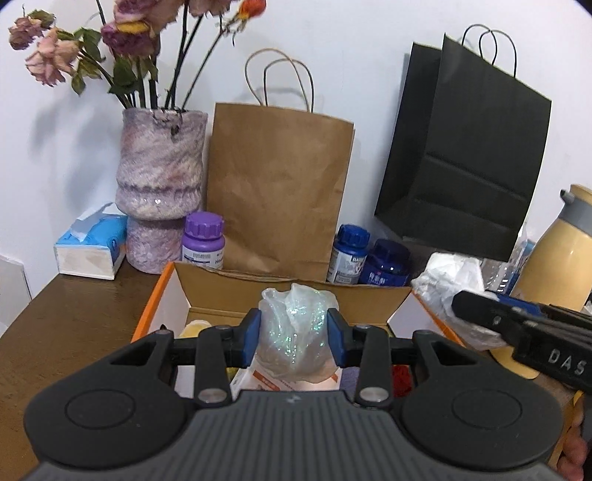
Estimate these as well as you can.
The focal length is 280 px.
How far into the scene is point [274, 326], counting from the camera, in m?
Looks like 0.132 m.
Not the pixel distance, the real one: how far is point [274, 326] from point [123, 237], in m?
Around 0.371 m, point to point.
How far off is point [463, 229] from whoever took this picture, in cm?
38.3 cm from the camera.
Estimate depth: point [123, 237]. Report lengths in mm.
It's about 385 mm away.
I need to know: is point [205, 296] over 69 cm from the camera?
Nope.
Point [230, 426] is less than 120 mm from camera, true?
Yep.
